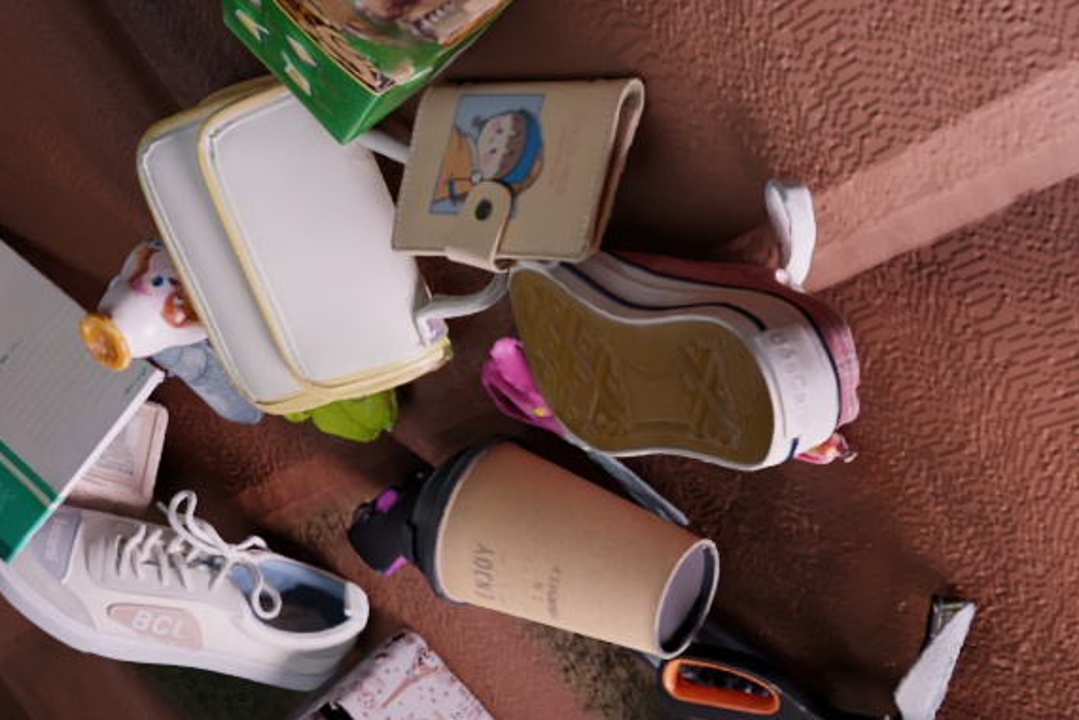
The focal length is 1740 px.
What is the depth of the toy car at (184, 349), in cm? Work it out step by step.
Opposite edges: (131, 253), (230, 421)
True span parallel to the image plane ≈ 11.6 cm
Apparent span = √((230 - 131)² + (421 - 253)²) = 195 px
Distance from the camera = focal length · true span / apparent span = 1740 · 11.6 / 195 = 103.5 cm
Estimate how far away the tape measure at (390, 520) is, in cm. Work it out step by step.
Opposite edges: (412, 471), (390, 573)
True span parallel to the image plane ≈ 5.9 cm
Apparent span = √((412 - 390)² + (573 - 471)²) = 104 px
Distance from the camera = focal length · true span / apparent span = 1740 · 5.9 / 104 = 98.7 cm
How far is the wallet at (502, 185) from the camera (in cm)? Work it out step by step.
Opposite edges: (402, 174), (621, 174)
True span parallel to the image plane ≈ 9.5 cm
Apparent span = 621 - 402 = 219 px
Distance from the camera = focal length · true span / apparent span = 1740 · 9.5 / 219 = 75.5 cm
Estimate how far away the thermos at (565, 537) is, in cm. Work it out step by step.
Opposite edges: (414, 503), (717, 587)
True span parallel to the image plane ≈ 15.6 cm
Apparent span = √((717 - 414)² + (587 - 503)²) = 314 px
Distance from the camera = focal length · true span / apparent span = 1740 · 15.6 / 314 = 86.4 cm
